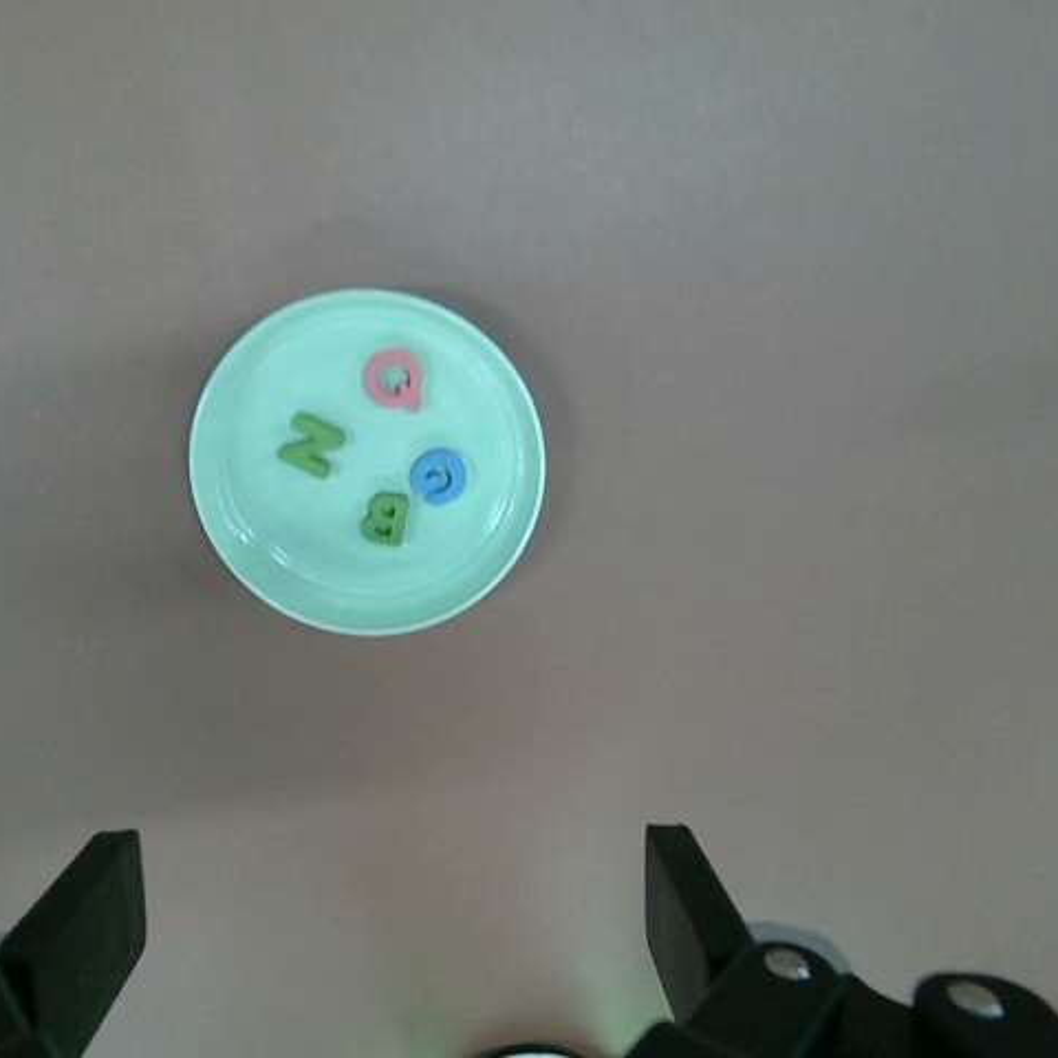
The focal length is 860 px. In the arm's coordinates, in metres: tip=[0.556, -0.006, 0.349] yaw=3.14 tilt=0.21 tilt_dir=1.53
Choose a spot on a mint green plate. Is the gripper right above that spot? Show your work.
Mint green plate: pixel (349, 560)
Spot straight below the gripper: (429, 445)
Error right in the picture: about -0.049 m
Error up in the picture: about -0.069 m
Picture right, in the arm's axes = (cos(yaw), sin(yaw)) = (cos(3.14), sin(3.14)) = (-1.000, 0.002)
Picture up, in the arm's axes = (-sin(yaw), cos(yaw)) = (-0.002, -1.000)
Move = error right * picture right + error up * picture up = -0.049 * (-1.000, 0.002) + (-0.069) * (-0.002, -1.000) = (0.049, 0.069) m
Goal = tip + move = (0.556, -0.006) + (0.049, 0.069) = (0.605, 0.063) m
Distance to move = sqrt(0.049^2 + 0.069^2) = 0.085 m
Lined up (within 0.02 m)? 0.085 >= 0.02, so no
